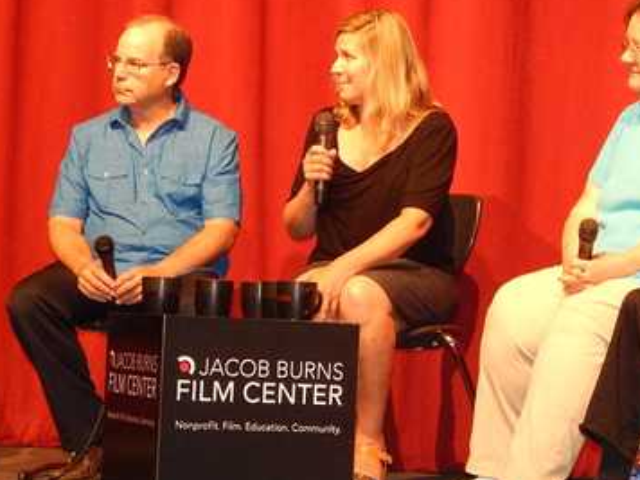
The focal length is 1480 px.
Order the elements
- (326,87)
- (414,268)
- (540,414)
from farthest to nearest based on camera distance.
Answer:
(326,87), (414,268), (540,414)

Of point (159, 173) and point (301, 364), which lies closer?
point (301, 364)

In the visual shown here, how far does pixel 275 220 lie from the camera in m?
4.54

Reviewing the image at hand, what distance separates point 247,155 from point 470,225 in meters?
0.96

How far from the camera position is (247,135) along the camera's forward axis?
179 inches

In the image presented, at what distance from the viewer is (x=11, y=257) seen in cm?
487

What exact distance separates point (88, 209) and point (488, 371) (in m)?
1.25

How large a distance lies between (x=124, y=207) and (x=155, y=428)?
1080mm

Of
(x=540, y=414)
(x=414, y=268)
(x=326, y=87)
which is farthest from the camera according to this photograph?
(x=326, y=87)

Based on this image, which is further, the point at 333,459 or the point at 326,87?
the point at 326,87

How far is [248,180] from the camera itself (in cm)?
455

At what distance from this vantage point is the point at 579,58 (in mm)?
4193

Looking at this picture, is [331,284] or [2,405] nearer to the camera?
[331,284]

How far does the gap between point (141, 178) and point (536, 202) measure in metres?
1.14

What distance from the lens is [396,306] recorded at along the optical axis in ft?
11.5

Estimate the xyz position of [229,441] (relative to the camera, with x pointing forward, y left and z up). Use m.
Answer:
(2.98, 0.18, -0.41)

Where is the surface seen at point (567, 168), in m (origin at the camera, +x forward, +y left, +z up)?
(4.19, -0.70, 0.20)

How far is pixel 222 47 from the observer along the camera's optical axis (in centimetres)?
459

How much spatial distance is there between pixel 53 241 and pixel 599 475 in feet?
5.42

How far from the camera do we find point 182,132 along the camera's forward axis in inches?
154

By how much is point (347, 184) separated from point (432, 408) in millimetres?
844

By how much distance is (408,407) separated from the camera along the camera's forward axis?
14.1 feet

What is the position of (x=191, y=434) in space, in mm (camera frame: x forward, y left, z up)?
(2961, 258, -391)
